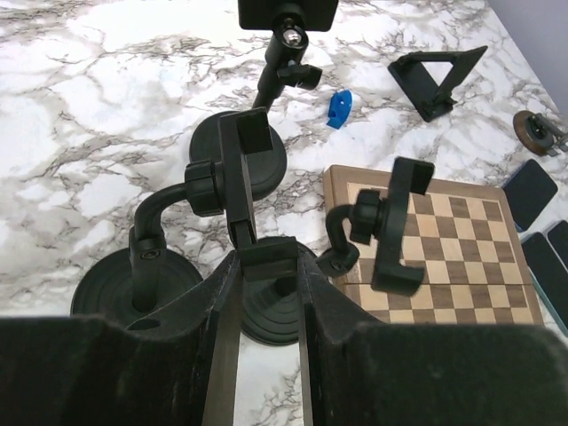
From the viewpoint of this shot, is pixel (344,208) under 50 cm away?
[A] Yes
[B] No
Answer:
[A] Yes
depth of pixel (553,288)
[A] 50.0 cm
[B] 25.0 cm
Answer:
[A] 50.0 cm
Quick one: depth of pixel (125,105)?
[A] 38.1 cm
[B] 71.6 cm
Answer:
[A] 38.1 cm
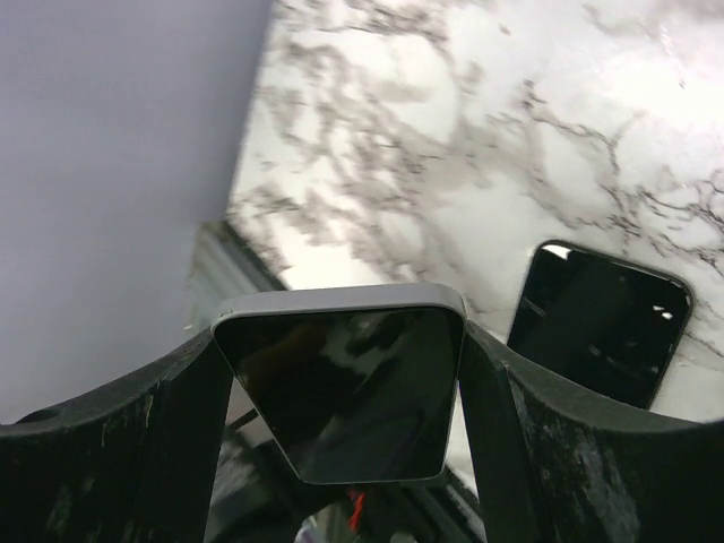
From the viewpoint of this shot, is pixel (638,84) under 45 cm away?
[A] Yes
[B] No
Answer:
[A] Yes
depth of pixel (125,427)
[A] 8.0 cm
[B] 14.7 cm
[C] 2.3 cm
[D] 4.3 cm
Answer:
[A] 8.0 cm
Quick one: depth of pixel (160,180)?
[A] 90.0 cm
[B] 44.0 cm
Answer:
[B] 44.0 cm
